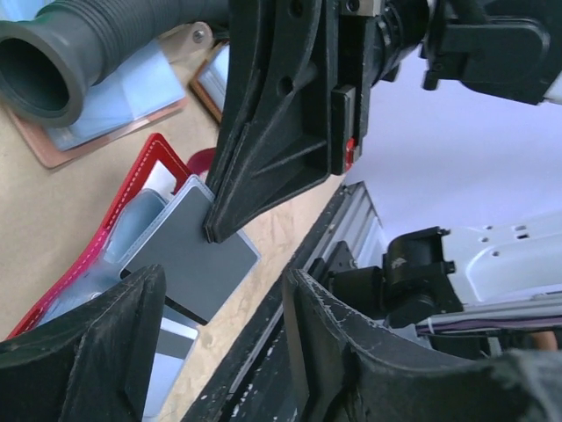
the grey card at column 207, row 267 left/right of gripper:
left
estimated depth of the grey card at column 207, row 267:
8 inches
